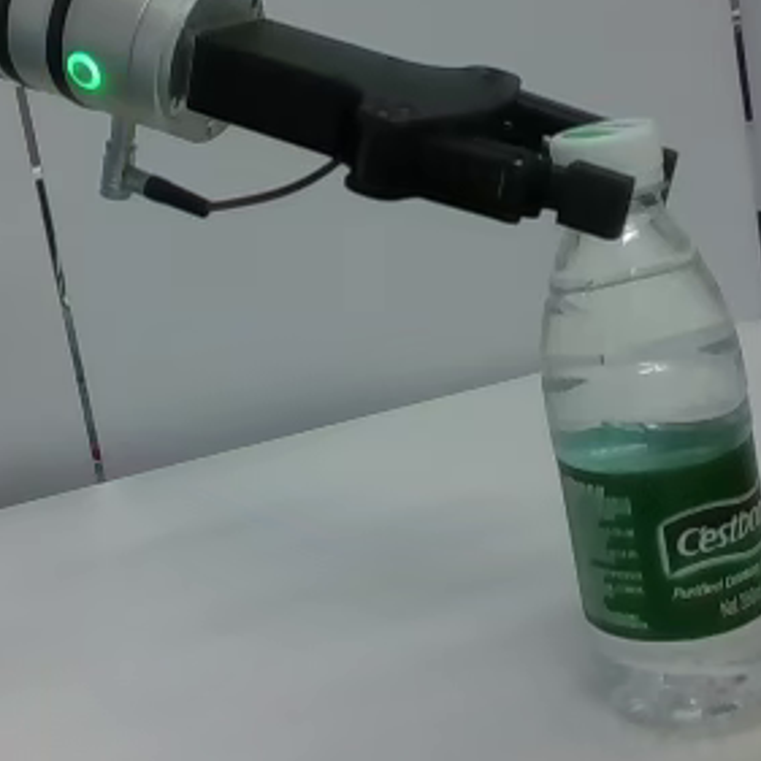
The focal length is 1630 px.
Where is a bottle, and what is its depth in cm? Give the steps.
Pixel: (643, 350)
Opposite edges: (606, 122), (695, 727)
Size in the image = sqrt((695 - 606)^2 + (727 - 122)^2) = 612 px
Real size: about 18.6 cm
Distance = focal length * real size / size in the image = 1630 * 18.6 / 612 = 49.5 cm
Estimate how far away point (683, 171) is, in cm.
97.1
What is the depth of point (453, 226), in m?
0.948
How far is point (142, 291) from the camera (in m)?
0.913
